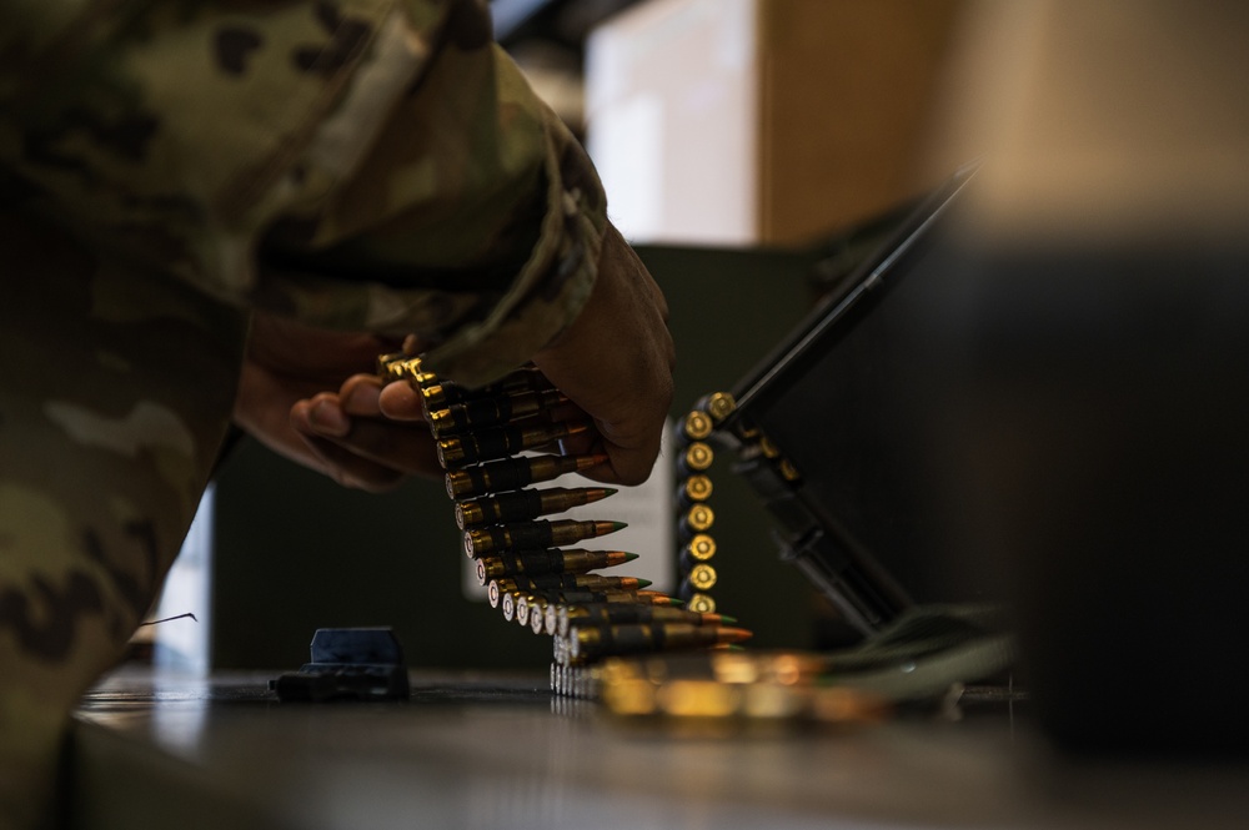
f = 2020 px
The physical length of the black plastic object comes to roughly 5.5 cm.
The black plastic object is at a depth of 82.2 cm.
